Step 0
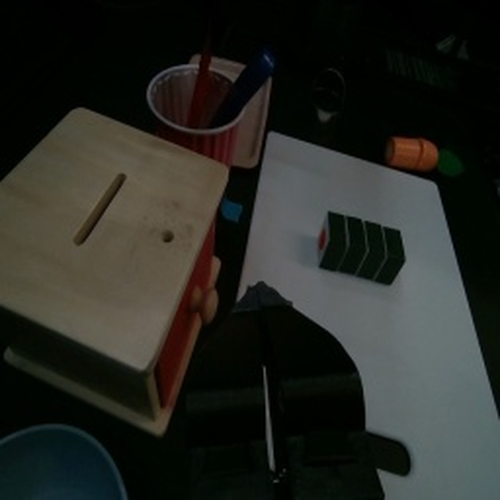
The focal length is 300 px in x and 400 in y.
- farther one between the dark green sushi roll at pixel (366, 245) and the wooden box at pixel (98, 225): The dark green sushi roll.
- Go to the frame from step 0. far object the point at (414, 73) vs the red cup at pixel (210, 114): The point at (414, 73).
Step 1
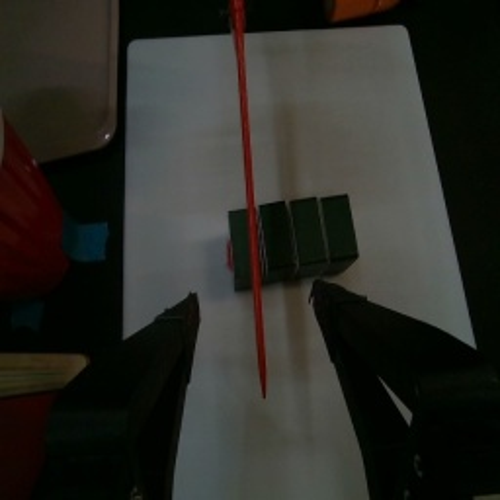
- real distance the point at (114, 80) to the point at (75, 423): 277mm.
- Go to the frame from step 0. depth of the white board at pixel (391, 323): 343mm.
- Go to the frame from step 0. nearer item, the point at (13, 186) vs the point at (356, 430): The point at (356, 430).
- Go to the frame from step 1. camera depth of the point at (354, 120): 284mm.
